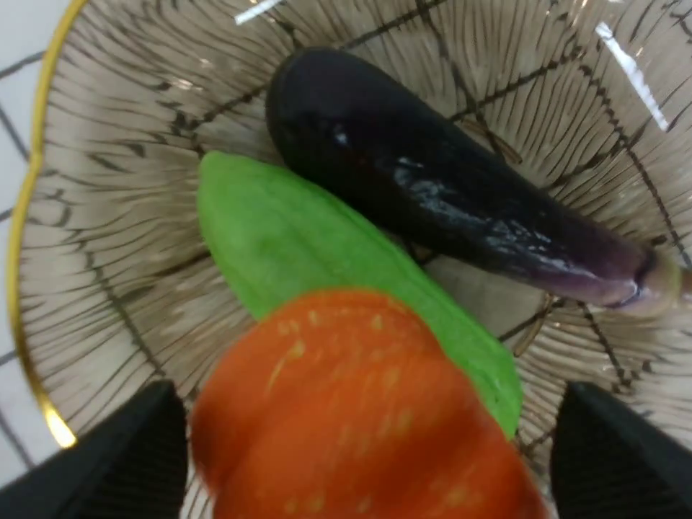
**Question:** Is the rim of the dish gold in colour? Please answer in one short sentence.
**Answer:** Yes, the rim of the dish is gold in colour.

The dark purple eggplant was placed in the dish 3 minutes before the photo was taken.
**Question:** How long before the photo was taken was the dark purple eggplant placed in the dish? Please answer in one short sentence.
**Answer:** The eggplant was placed in the dish 3 minutes before the photo was taken.

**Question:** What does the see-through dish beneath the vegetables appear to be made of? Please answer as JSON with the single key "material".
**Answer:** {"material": "glass"}

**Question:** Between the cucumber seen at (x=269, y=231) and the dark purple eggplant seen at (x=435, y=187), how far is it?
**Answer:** About 47 mm

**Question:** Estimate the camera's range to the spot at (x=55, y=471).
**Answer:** About 85 mm

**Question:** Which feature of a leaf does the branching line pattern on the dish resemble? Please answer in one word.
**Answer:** Veins

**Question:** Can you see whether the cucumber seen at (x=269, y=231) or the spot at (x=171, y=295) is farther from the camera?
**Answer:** The spot at (x=171, y=295)

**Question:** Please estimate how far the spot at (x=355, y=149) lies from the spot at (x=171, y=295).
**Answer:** About 75 mm

